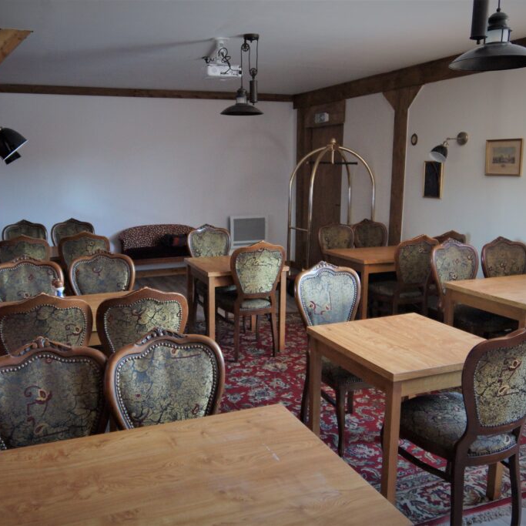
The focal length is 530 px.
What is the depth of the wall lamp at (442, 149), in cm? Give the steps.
Edge pixels: (432, 159), (466, 132)
Actual size ≈ 41.3 cm
Apparent size = √((466 - 432)² + (159 - 132)²) = 43 px
Distance from the camera = focal length × actual size / apparent size = 530 × 41.3 / 43 = 509.0 cm
